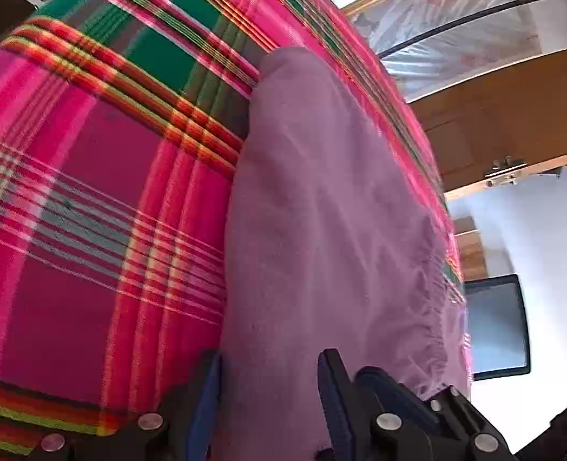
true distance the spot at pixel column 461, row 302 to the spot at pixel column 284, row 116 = 59.3 cm.
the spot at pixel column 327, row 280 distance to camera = 15.8 cm.
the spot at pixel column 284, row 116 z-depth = 15.4 cm.
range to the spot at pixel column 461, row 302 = 58.6 cm.
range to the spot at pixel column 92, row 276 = 9.5 cm.
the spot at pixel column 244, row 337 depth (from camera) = 11.6 cm.
